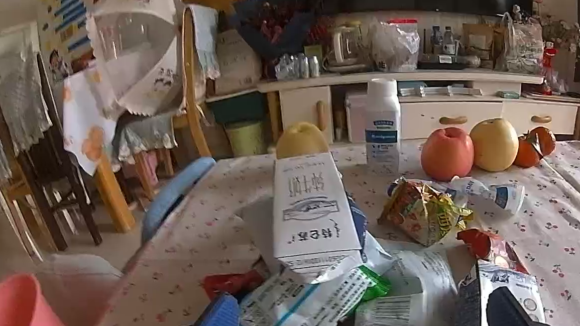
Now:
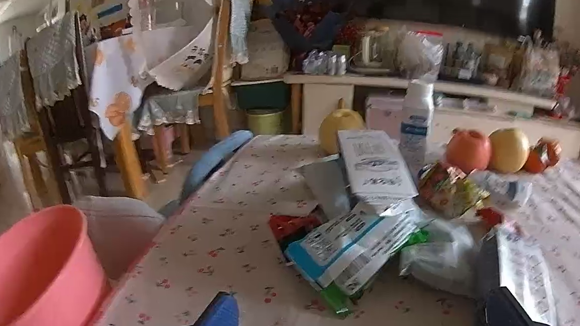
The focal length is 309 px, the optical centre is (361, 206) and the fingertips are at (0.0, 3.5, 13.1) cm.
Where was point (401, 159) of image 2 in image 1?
[343, 196]
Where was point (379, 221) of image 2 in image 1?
[316, 286]
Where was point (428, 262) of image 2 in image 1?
out of view
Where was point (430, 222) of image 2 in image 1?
[395, 263]
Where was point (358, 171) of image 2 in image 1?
[285, 222]
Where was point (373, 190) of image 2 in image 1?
[302, 249]
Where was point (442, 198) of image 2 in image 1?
[414, 224]
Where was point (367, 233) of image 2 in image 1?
[306, 300]
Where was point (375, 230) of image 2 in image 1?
[316, 294]
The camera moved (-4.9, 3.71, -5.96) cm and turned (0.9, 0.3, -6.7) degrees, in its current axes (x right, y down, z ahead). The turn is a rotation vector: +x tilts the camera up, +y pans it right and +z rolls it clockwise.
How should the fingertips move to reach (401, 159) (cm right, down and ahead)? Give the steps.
In image 1: (343, 196)
Lens distortion: small
With the camera's turn undone = (343, 196) rotated by (-0.9, -0.3, 6.7) degrees = (342, 199)
Parallax in x = 342 - 401 = -59 px
Pixels from centre = 342 - 361 = -19 px
Depth = (focal length × move right - pixels from centre × move ahead) / parallax = (309 × (-4.9) - (-19) × (-5.96)) / (-59) = (-1514.1 - 113.24) / (-59) = -1627.34 / (-59) = 27.6 cm
Right of the camera = (x - centre x) × depth / focal length = (401 - 361) × 27.6 / 309 = 3.6 cm
Down from the camera = (y - centre y) × depth / focal length = (159 - 206) × 27.6 / 309 = -4.2 cm
Offset = (right, down, depth) - fingertips = (3.6, -4.2, 27.6) - (0.0, 3.5, 13.1) = (3.6, -7.7, 14.5) cm
Between the fingers? no
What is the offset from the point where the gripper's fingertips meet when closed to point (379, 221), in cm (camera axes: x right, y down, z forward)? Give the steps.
In image 1: (316, 286)
Lens distortion: small
With the camera's turn undone = (316, 286) rotated by (-0.9, -0.3, 6.7) degrees = (305, 285)
Parallax in x = 305 - 379 = -74 px
Pixels from centre = 305 - 361 = -56 px
Depth = (focal length × move right - pixels from centre × move ahead) / parallax = (309 × (-4.9) - (-56) × (-5.96)) / (-74) = (-1514.1 - 333.76) / (-74) = -1847.86 / (-74) = 25.0 cm
Right of the camera = (x - centre x) × depth / focal length = (379 - 361) × 25.0 / 309 = 1.5 cm
Down from the camera = (y - centre y) × depth / focal length = (221 - 206) × 25.0 / 309 = 1.2 cm
Offset = (right, down, depth) - fingertips = (1.5, 1.2, 25.0) - (0.0, 3.5, 13.1) = (1.5, -2.3, 11.9) cm
Between the fingers? no
